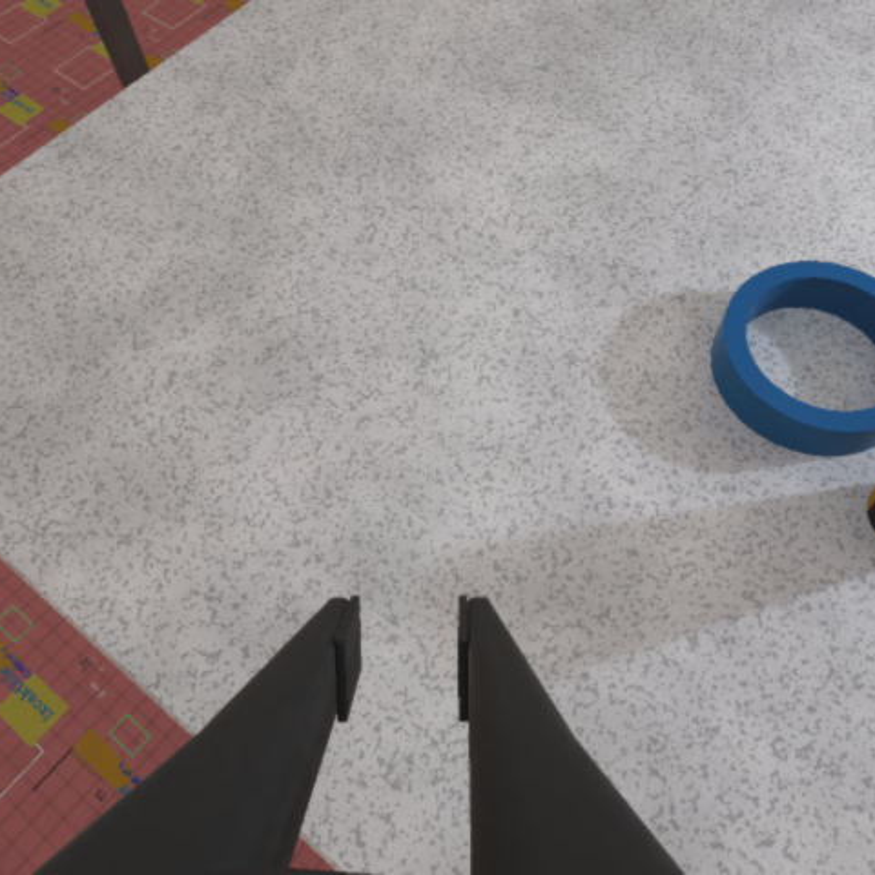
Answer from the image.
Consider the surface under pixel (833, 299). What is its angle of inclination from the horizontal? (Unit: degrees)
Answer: 90
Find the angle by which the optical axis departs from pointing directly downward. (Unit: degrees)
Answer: 29
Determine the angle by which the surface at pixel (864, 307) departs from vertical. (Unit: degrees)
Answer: 0
